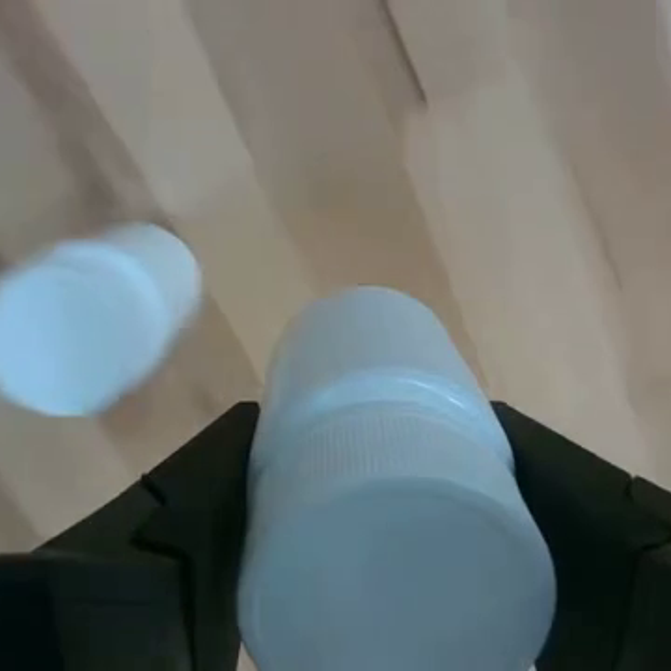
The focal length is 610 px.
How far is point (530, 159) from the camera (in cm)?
19.4
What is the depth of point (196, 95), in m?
0.19
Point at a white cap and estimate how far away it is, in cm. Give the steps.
Position in the image: (81, 317)
Opposite edges: (51, 252), (130, 389)
Span in the image = sqrt((130 - 51)^2 + (389 - 252)^2) = 158 px
Real span: about 3.7 cm
Distance from the camera = focal length * real span / span in the image = 610 * 3.7 / 158 = 14.3 cm
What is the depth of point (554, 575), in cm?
7.2
